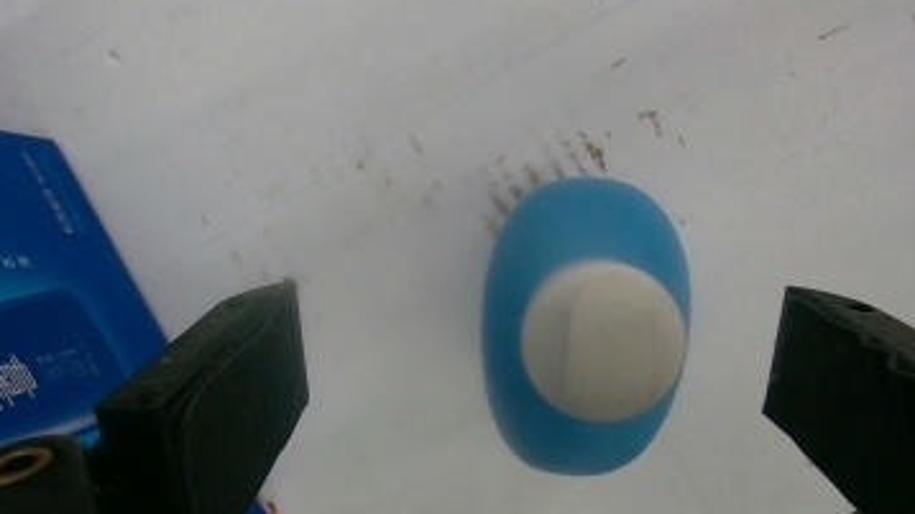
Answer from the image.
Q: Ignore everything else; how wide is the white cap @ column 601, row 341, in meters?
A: Probably around 0.031 m.
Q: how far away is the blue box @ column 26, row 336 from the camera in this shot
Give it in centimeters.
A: Roughly 23.3 cm.
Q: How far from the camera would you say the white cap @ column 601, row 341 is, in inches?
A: About 4.0 in.
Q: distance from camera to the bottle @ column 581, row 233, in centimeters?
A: 12.8 cm from the camera.
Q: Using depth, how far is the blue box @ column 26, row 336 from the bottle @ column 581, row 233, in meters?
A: approx 0.243 m
